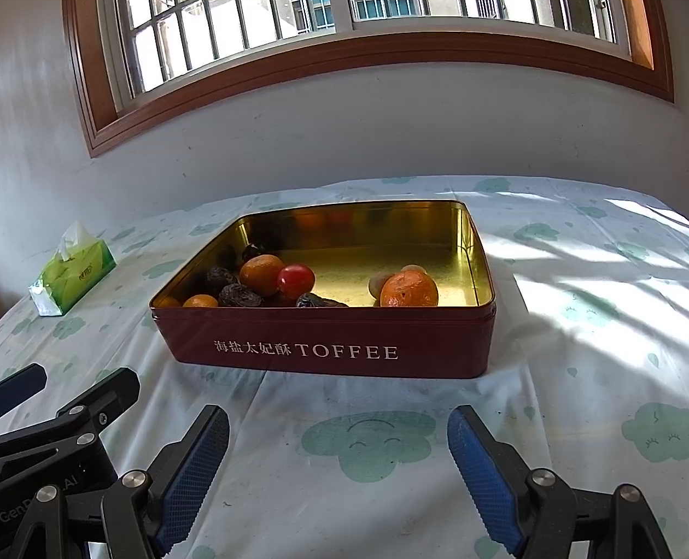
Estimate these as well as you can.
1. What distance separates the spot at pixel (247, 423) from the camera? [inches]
7.0 inches
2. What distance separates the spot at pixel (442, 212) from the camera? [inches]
12.1 inches
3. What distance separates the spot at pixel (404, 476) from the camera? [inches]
5.4 inches
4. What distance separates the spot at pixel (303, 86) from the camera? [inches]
24.2 inches
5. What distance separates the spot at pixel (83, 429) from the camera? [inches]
3.4 inches
